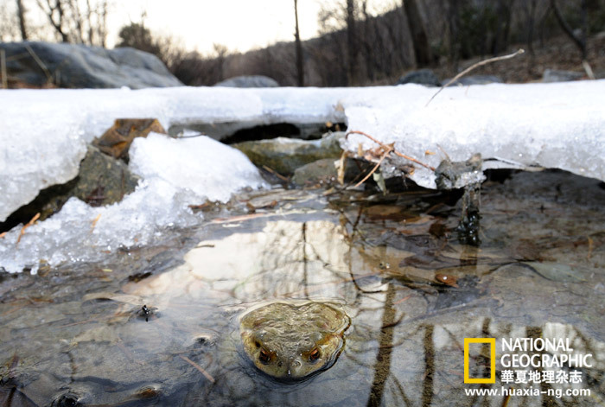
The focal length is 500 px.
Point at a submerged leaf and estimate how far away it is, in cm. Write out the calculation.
Pixel: (557, 271)
Endpoints: (521, 263), (585, 280)
Size in pixels = sqrt((585 - 521)^2 + (280 - 263)^2) = 66 px
Real size ≈ 4.1 cm
Distance from the camera = focal length * real size / size in pixels = 500 * 4.1 / 66 = 31.1 cm
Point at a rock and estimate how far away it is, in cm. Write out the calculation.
Pixel: (290, 151)
Endpoints: (232, 146), (340, 148)
Size in pixels = sqrt((340 - 232)^2 + (148 - 146)^2) = 108 px
Real size ≈ 12.4 cm
Distance from the camera = focal length * real size / size in pixels = 500 * 12.4 / 108 = 57.4 cm
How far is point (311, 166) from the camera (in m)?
0.543
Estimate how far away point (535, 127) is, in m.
0.361
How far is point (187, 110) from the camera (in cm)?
55.5
